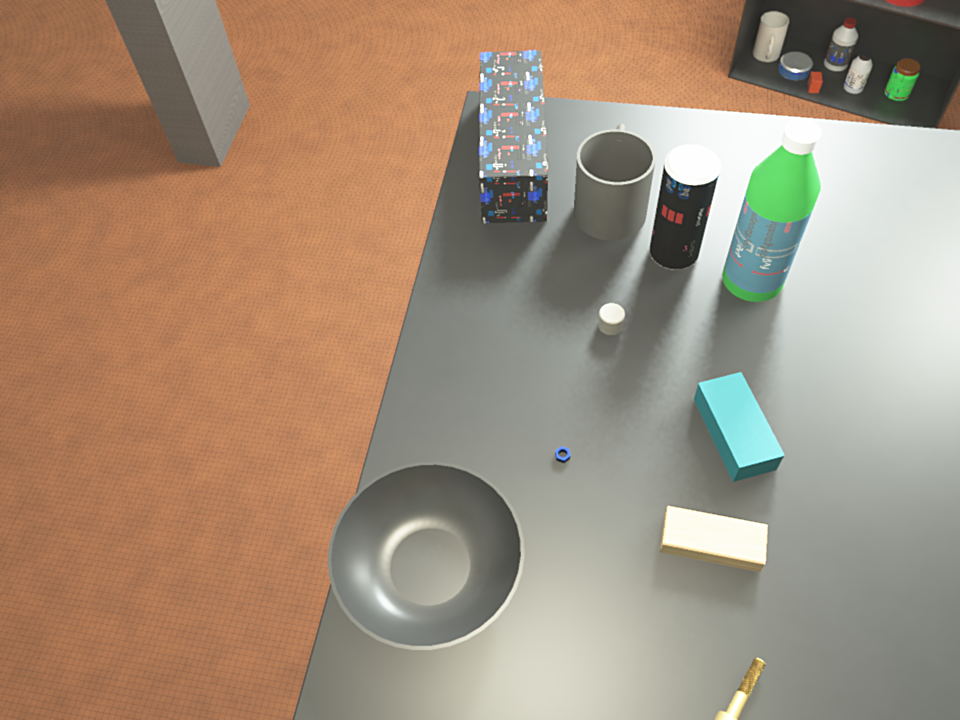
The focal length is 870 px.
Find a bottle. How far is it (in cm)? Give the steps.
Location: (774, 215)
Opposite edges: (744, 197), (807, 221)
Span in pixels = √((807 - 744)² + (221 - 197)²) = 67 px
Actual span ≈ 6.1 cm
Distance from the camera = focal length × actual span / span in pixels = 870 × 6.1 / 67 = 79.2 cm
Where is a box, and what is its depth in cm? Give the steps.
Location: (512, 138)
Opposite edges: (479, 136), (545, 136)
Span in pixels = 545 - 479 = 66 px
Actual span ≈ 7.2 cm
Distance from the camera = focal length × actual span / span in pixels = 870 × 7.2 / 66 = 94.9 cm
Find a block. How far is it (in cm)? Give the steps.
Location: (714, 539)
Opposite edges: (663, 528), (765, 549)
Span in pixels = √((765 - 663)² + (549 - 528)²) = 104 px
Actual span ≈ 8.5 cm
Distance from the camera = focal length × actual span / span in pixels = 870 × 8.5 / 104 = 71.1 cm
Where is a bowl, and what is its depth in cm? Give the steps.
Location: (426, 555)
Opposite edges: (328, 556), (524, 556)
Span in pixels = 524 - 328 = 196 px
Actual span ≈ 16.4 cm
Distance from the camera = focal length × actual span / span in pixels = 870 × 16.4 / 196 = 72.8 cm
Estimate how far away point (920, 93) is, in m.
2.33
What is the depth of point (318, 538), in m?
1.72
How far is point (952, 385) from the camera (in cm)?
83.7
